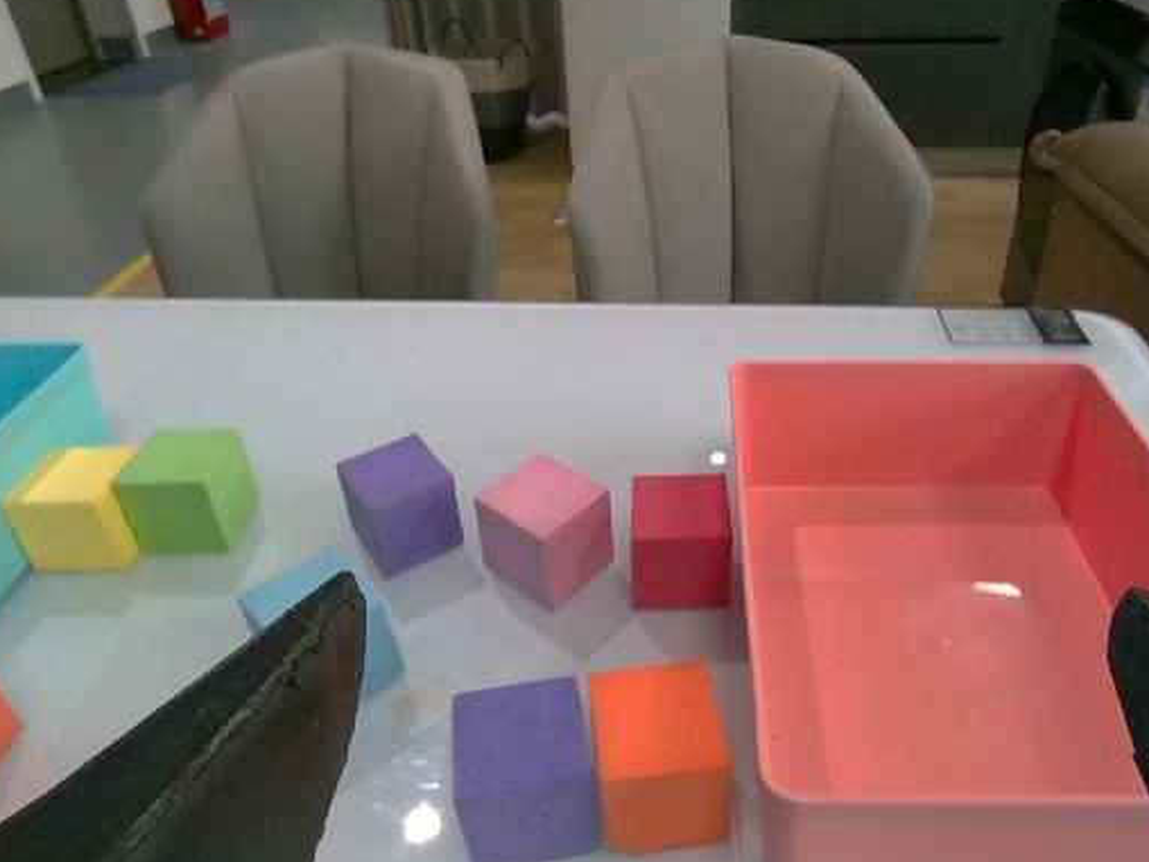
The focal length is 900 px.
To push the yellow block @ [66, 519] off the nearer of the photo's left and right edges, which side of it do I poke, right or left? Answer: right
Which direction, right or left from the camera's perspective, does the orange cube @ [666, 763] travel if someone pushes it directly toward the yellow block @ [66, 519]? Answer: left
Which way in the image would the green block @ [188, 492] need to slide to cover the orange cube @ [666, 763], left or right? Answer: right
